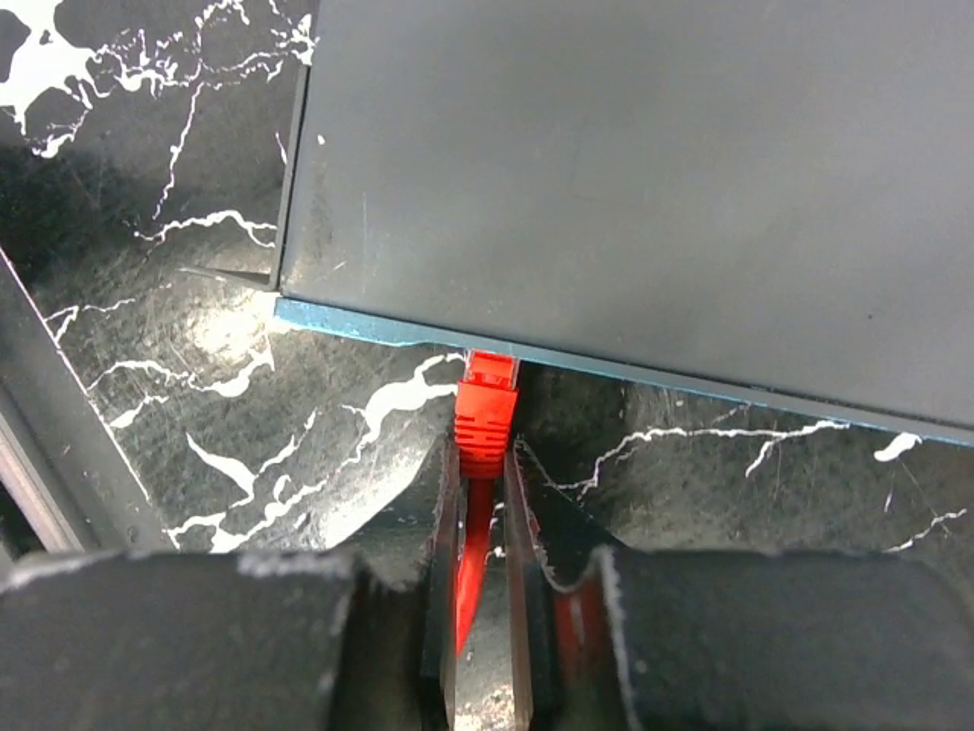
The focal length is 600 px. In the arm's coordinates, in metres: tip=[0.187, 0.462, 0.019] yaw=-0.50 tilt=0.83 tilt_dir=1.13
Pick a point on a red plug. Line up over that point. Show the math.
Red plug: pixel (489, 399)
Spot straight below the gripper: (486, 449)
Error right in the picture ≈ 0.004 m
Error up in the picture ≈ 0.014 m
Picture right, in the arm's axes = (cos(yaw), sin(yaw)) = (cos(-0.50), sin(-0.50)) = (0.878, -0.479)
Picture up, in the arm's axes = (-sin(yaw), cos(yaw)) = (0.479, 0.878)
Move = error right * picture right + error up * picture up = 0.004 * (0.878, -0.479) + 0.014 * (0.479, 0.878) = (0.010, 0.010) m
Target = tip + move = (0.187, 0.462) + (0.010, 0.010) = (0.197, 0.472) m
Length of the move = sqrt(0.010^2 + 0.010^2) = 0.014 m
Lined up to begin with (within 0.02 m)? 0.014 < 0.02, so yes
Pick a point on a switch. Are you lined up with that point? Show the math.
Switch: pixel (639, 168)
Spot straight below the gripper: (486, 449)
Error right in the picture ≈ 0.031 m
Error up in the picture ≈ 0.054 m
Picture right, in the arm's axes = (cos(yaw), sin(yaw)) = (cos(-0.50), sin(-0.50)) = (0.878, -0.479)
Picture up, in the arm's axes = (-sin(yaw), cos(yaw)) = (0.479, 0.878)
Move = error right * picture right + error up * picture up = 0.031 * (0.878, -0.479) + 0.054 * (0.479, 0.878) = (0.053, 0.033) m
Target = tip + move = (0.187, 0.462) + (0.053, 0.033) = (0.240, 0.495) m
Length of the move = sqrt(0.053^2 + 0.033^2) = 0.062 m
Lined up (within 0.02 m)? 0.062 >= 0.02, so no
